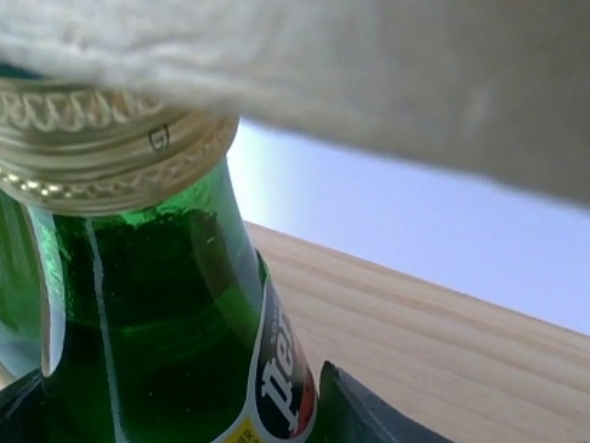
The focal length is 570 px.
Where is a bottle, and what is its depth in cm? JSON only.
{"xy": [185, 442], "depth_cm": 10.1}
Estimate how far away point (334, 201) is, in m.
0.267
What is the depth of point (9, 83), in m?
0.067
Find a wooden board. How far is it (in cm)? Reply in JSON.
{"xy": [549, 400], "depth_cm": 22.2}
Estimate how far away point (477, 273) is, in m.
0.252
